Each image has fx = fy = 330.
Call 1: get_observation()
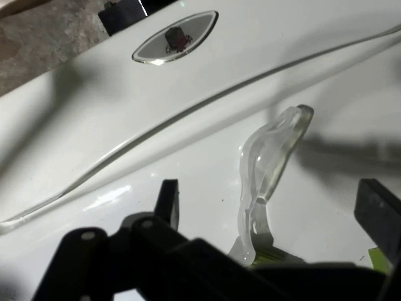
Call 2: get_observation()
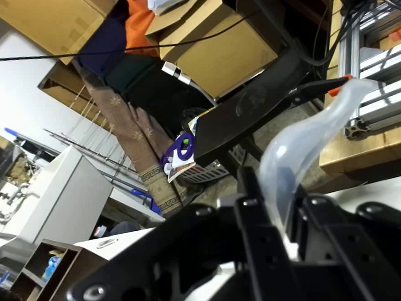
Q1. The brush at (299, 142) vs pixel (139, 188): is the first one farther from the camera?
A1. no

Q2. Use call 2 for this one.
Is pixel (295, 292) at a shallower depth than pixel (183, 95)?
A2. yes

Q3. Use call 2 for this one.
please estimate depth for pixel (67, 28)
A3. ~2415mm

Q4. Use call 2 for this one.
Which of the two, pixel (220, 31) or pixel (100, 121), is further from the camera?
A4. pixel (100, 121)

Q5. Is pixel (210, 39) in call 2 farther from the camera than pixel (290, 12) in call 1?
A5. yes

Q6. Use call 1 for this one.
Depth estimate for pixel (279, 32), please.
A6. ~321mm

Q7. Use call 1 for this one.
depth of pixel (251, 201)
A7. ~327mm

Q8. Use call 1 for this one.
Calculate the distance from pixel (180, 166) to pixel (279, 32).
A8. ~163mm

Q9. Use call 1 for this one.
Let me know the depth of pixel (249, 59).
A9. ~322mm

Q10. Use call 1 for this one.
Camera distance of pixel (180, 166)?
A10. ~331mm

